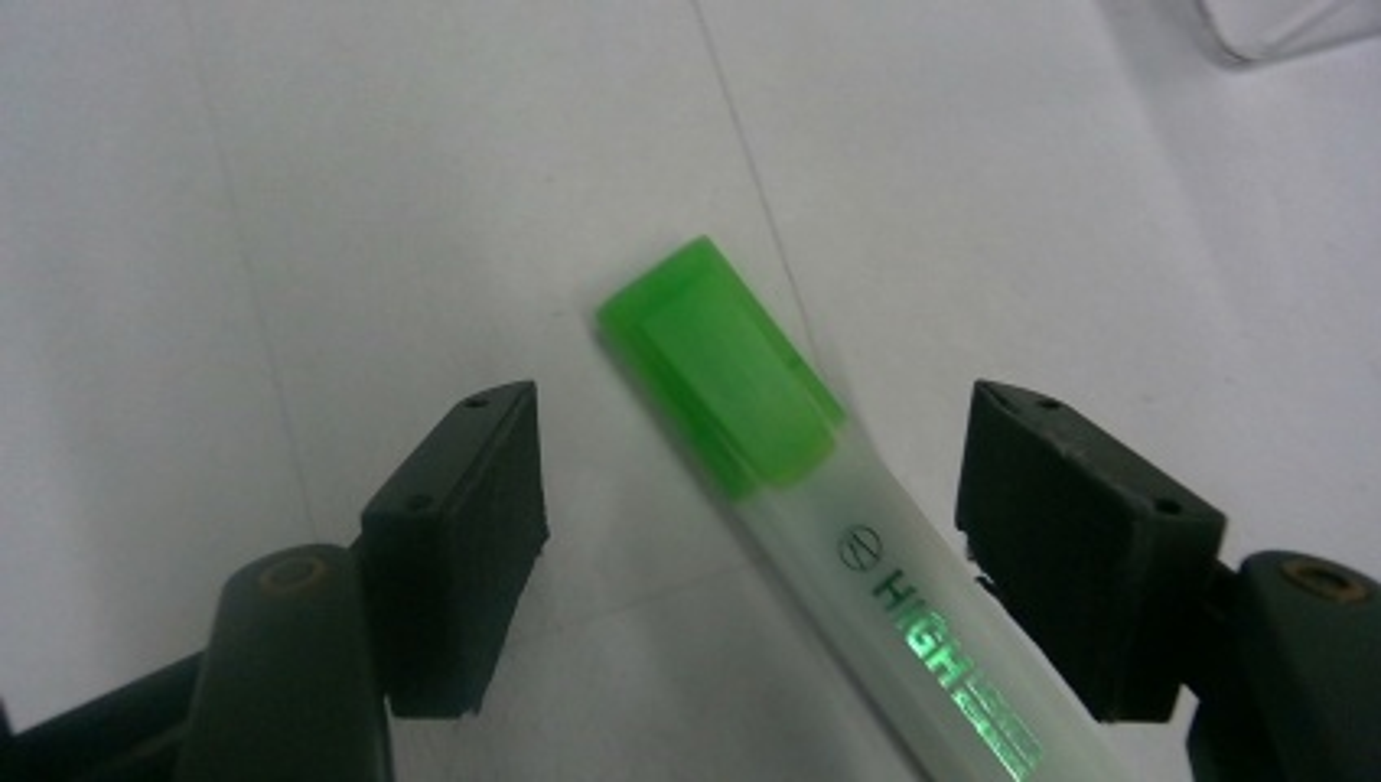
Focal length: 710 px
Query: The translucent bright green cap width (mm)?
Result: ~23 mm.
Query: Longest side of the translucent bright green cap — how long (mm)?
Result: ~41 mm.
